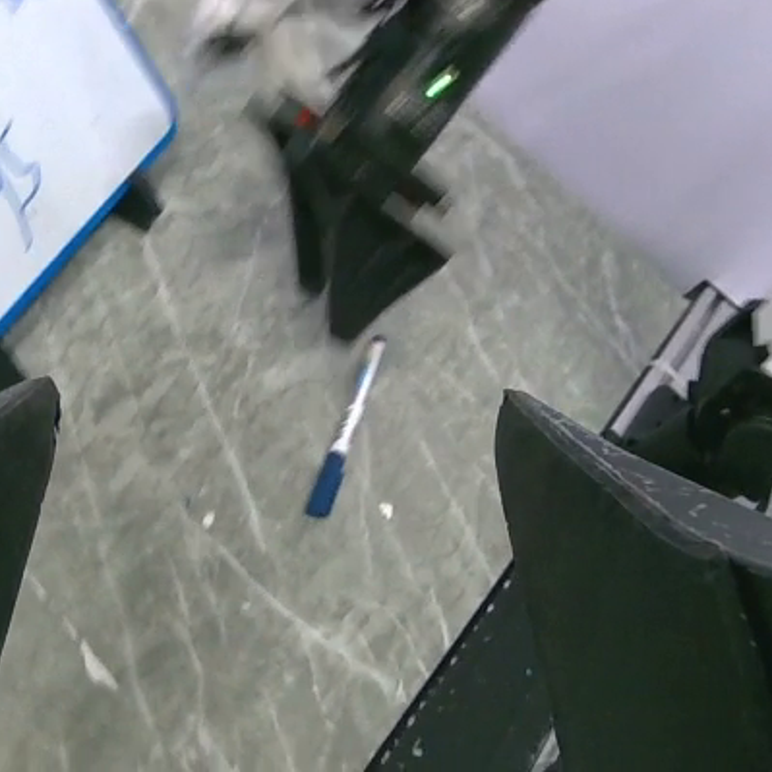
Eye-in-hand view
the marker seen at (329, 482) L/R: right
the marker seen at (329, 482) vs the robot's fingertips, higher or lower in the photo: lower
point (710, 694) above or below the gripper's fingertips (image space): below
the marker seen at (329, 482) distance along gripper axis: 115 millimeters
